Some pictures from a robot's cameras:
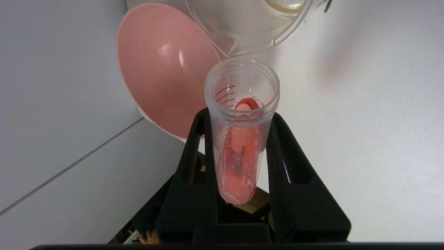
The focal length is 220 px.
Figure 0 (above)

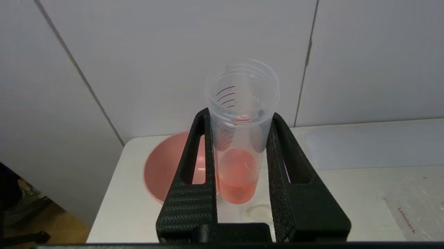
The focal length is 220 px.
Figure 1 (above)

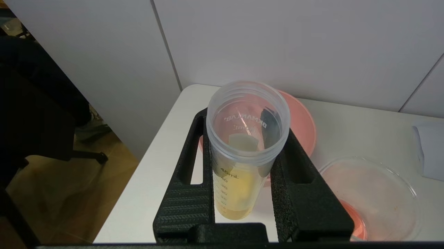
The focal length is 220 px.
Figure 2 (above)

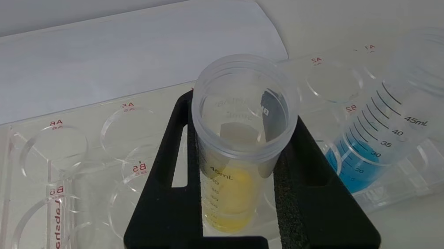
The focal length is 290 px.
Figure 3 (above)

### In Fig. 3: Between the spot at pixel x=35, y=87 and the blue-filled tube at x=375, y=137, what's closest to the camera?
Pretty sure it's the blue-filled tube at x=375, y=137.

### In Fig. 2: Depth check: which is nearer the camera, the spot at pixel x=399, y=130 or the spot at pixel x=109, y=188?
The spot at pixel x=399, y=130 is in front.

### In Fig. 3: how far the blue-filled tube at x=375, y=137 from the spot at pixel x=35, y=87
approx 25.6 centimeters

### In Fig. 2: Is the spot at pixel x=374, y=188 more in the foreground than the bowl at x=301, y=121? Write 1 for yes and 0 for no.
1

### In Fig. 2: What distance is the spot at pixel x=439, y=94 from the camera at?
That's 32.4 centimeters.

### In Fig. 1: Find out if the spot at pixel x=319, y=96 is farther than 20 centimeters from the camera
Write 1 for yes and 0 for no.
1

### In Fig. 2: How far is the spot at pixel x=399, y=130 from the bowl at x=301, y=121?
Looks like 17.3 centimeters.

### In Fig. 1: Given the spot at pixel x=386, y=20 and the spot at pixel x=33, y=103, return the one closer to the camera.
The spot at pixel x=386, y=20.

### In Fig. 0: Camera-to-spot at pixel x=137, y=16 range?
I'd say 22.3 centimeters.

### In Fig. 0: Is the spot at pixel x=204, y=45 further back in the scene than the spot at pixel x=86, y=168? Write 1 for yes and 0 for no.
0

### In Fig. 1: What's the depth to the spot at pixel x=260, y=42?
The depth is 36.6 centimeters.

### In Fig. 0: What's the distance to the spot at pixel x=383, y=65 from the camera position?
The spot at pixel x=383, y=65 sits about 19.6 centimeters away.

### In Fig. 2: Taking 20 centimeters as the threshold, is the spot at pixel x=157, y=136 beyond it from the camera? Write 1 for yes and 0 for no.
1

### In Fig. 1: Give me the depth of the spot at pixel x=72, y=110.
It's 46.4 centimeters away.

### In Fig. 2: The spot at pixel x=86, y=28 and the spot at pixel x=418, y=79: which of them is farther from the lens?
The spot at pixel x=86, y=28 is the more distant one.

